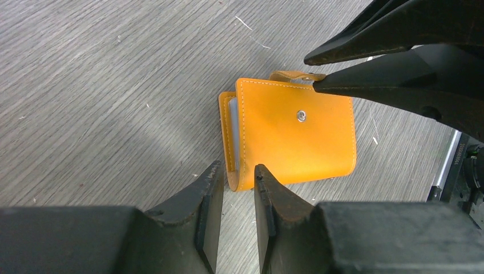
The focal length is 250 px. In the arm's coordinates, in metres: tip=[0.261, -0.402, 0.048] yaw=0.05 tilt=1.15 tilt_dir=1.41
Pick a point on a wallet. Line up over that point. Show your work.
Wallet: pixel (287, 124)
Going straight down, the gripper lands at: (221, 172)
Offset right in the picture ≈ 0.041 m
Offset up in the picture ≈ 0.033 m
Picture right, in the arm's axes = (cos(yaw), sin(yaw)) = (cos(0.05), sin(0.05)) = (0.999, 0.050)
Picture up, in the arm's axes = (-sin(yaw), cos(yaw)) = (-0.050, 0.999)
Move = offset right · picture right + offset up · picture up = 0.041 · (0.999, 0.050) + 0.033 · (-0.050, 0.999) = (0.039, 0.035) m
Goal = tip + move = (0.261, -0.402) + (0.039, 0.035) = (0.300, -0.367) m
Distance to move = √(0.039² + 0.035²) = 0.052 m
Already lined up (within 0.02 m)? 0.052 ≥ 0.02, so no
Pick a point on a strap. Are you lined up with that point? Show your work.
Strap: pixel (281, 75)
Going straight down, the gripper lands at: (221, 172)
Offset right in the picture ≈ 0.039 m
Offset up in the picture ≈ 0.071 m
Picture right, in the arm's axes = (cos(yaw), sin(yaw)) = (cos(0.05), sin(0.05)) = (0.999, 0.050)
Picture up, in the arm's axes = (-sin(yaw), cos(yaw)) = (-0.050, 0.999)
Move = offset right · picture right + offset up · picture up = 0.039 · (0.999, 0.050) + 0.071 · (-0.050, 0.999) = (0.035, 0.073) m
Goal = tip + move = (0.261, -0.402) + (0.035, 0.073) = (0.296, -0.329) m
Distance to move = √(0.035² + 0.073²) = 0.081 m
Lined up (within 0.02 m)? 0.081 ≥ 0.02, so no
